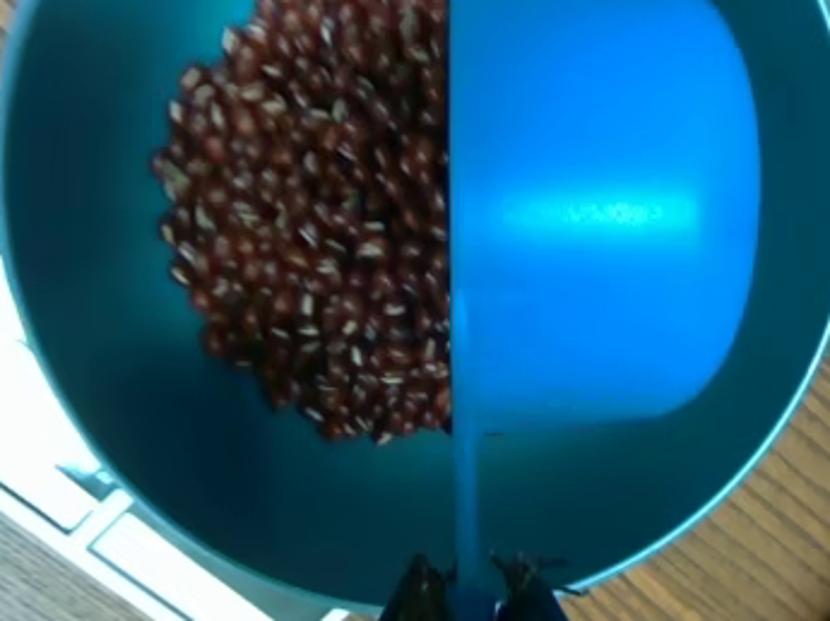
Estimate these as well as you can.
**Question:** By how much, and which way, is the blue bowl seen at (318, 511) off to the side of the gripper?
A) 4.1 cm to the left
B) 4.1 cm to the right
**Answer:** A)

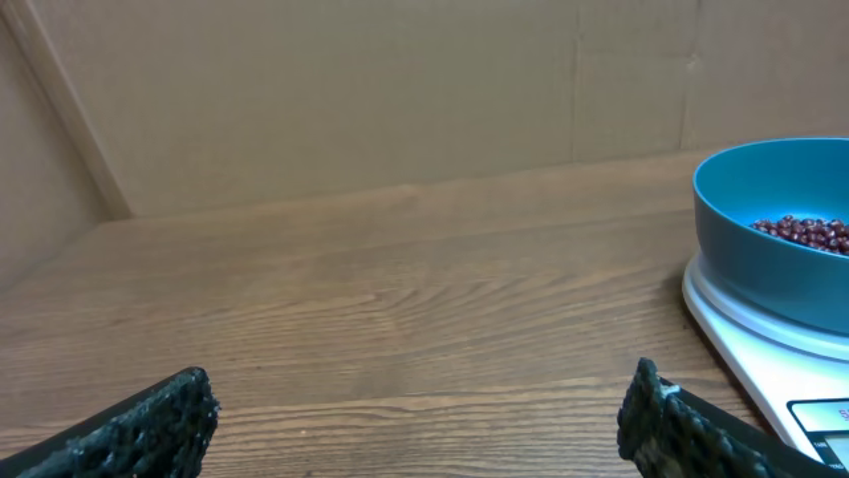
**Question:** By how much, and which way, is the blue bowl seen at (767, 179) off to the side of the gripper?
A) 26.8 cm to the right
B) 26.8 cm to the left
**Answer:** A)

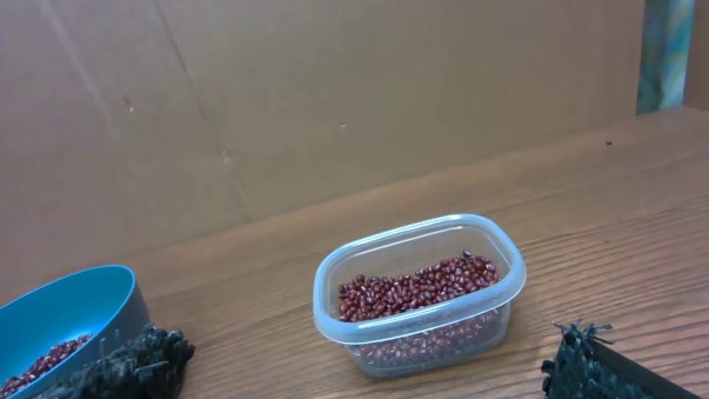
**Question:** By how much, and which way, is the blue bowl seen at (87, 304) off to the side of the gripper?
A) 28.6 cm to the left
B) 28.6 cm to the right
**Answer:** A)

